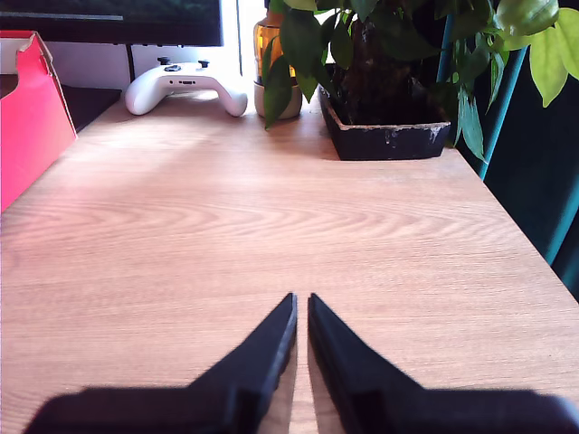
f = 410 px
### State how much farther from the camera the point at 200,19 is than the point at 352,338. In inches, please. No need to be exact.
12 inches.

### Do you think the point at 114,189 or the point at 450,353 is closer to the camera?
The point at 450,353.

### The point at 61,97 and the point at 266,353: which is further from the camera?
The point at 61,97.

